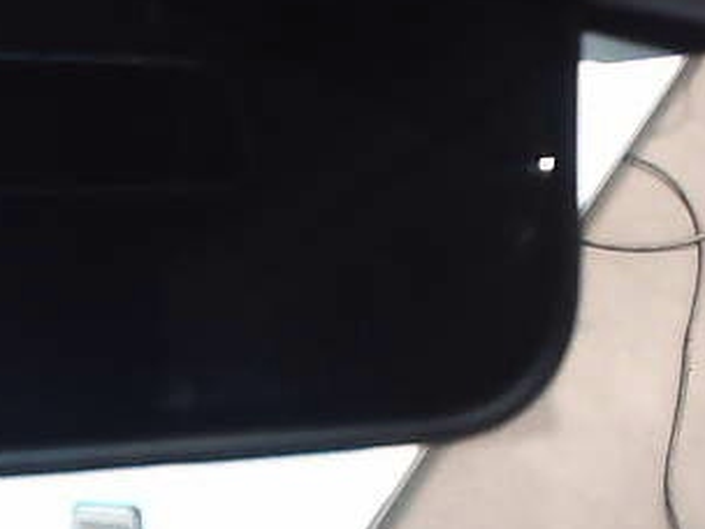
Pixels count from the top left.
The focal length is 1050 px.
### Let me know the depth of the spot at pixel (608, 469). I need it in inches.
It's roughly 60.2 inches from the lens.

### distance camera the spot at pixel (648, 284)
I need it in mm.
1728 millimetres, roughly.

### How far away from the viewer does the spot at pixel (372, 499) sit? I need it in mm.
The depth is 348 millimetres.

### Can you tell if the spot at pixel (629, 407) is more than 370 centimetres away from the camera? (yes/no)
no

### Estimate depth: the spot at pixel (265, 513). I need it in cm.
Close to 33.9 centimetres.

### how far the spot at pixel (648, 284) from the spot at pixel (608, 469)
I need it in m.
Roughly 0.340 metres.

